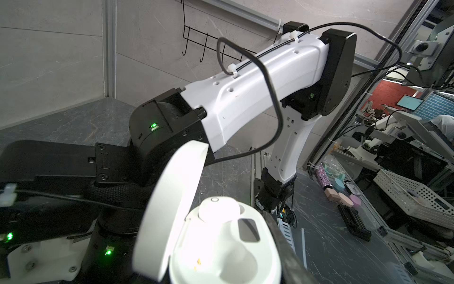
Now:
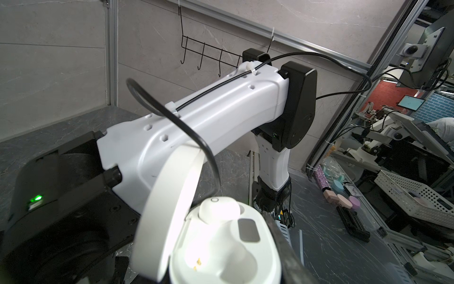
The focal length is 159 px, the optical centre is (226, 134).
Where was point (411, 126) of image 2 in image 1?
[417, 126]
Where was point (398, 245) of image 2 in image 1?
[397, 245]
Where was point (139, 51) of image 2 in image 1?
[138, 41]
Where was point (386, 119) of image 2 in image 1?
[389, 118]
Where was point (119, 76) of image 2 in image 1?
[117, 67]
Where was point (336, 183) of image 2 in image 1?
[337, 181]
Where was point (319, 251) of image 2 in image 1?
[321, 250]
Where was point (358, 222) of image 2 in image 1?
[359, 221]
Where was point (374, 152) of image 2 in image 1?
[374, 151]
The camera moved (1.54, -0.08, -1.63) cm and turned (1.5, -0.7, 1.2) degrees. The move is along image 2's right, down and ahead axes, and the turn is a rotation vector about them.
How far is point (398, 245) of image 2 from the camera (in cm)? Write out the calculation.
Match in image 1: (397, 245)
Lens distortion: small, but non-square pixels can throw off triangulation
Depth by eye ≈ 56.8 cm
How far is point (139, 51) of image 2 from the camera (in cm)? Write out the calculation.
Match in image 1: (138, 41)
Lens distortion: small, but non-square pixels can throw off triangulation
Depth by eye ≈ 70.2 cm
